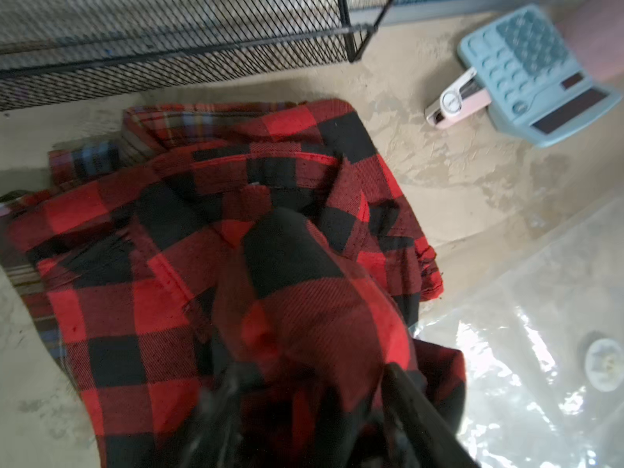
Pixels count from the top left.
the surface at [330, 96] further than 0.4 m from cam no
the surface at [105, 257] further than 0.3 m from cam no
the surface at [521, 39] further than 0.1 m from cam yes
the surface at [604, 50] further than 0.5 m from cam no
